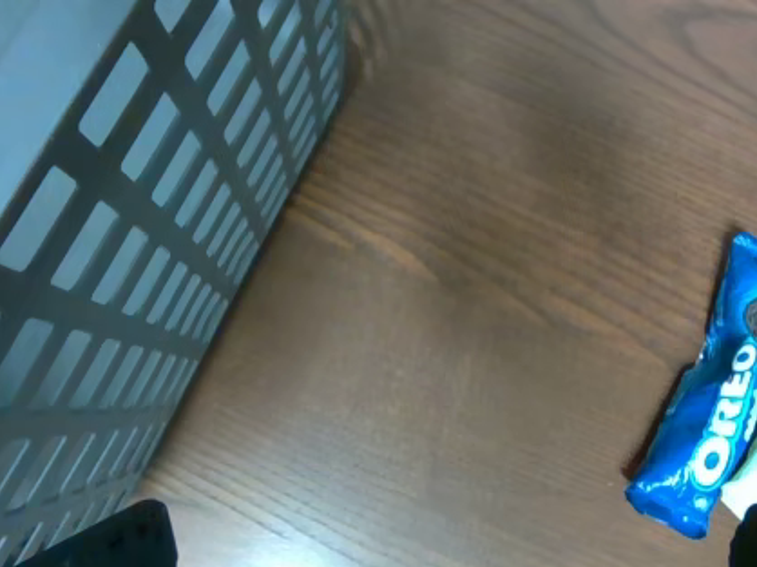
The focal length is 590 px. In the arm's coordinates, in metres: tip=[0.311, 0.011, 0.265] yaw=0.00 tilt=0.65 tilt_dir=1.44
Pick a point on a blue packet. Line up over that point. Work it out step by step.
Blue packet: at (705, 433)
Going straight down, the gripper lands at: (401, 465)
Offset right in the image: about 0.175 m
Offset up in the image: about 0.021 m
Image right, in the arm's axes = (cos(yaw), sin(yaw)) = (cos(0.00), sin(0.00)) = (1.000, 0.000)
Image up, in the arm's axes = (-sin(yaw), cos(yaw)) = (0.000, 1.000)
Move = offset right * image right + offset up * image up = 0.175 * (1.000, 0.000) + 0.021 * (0.000, 1.000) = (0.175, 0.021) m
New position = tip + move = (0.311, 0.011) + (0.175, 0.021) = (0.486, 0.032) m
Length of the move = sqrt(0.175^2 + 0.021^2) = 0.176 m
Lined up before the move (within 0.02 m)? 0.176 >= 0.02, so no
